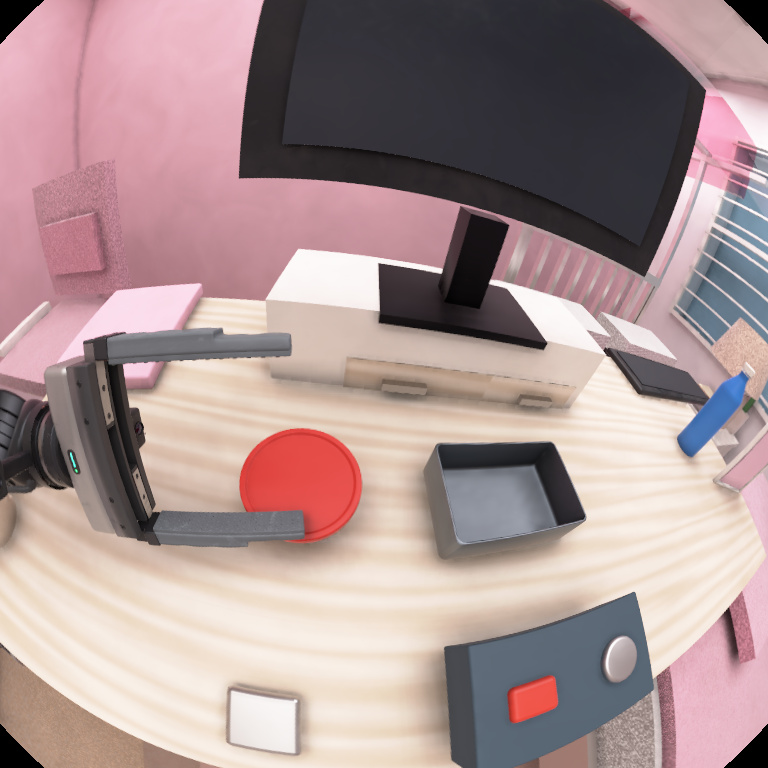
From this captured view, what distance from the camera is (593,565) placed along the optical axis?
26.1 centimetres

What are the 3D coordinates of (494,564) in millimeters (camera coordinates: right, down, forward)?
(112, 182, 262)

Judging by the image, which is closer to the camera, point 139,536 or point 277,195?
point 139,536

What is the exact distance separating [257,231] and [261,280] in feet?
1.064

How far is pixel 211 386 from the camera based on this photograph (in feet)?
1.212

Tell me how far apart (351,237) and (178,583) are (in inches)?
68.70

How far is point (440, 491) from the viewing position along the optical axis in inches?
10.85

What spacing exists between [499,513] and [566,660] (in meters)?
0.182

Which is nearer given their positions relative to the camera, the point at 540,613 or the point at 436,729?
the point at 436,729

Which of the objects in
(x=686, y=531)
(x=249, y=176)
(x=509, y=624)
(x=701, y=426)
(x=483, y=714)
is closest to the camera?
(x=483, y=714)

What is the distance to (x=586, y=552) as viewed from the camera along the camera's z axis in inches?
10.81

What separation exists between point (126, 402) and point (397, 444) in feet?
0.928

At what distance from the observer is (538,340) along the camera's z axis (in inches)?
14.16

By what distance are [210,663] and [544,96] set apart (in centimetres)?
62.2

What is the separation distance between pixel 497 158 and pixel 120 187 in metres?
2.260

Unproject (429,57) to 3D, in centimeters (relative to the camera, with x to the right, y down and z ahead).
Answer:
(4.5, -32.1, 17.9)

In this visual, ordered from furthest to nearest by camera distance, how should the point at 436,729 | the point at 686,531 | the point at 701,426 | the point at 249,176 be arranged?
the point at 701,426, the point at 686,531, the point at 249,176, the point at 436,729

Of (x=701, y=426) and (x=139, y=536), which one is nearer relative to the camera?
(x=139, y=536)

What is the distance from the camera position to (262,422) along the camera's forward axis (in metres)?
0.345

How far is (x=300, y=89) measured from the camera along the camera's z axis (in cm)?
20.0

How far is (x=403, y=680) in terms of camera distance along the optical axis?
0.560ft

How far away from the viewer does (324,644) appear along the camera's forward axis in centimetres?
18.7

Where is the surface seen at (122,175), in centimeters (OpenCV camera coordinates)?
(-164.1, -130.9, 111.6)
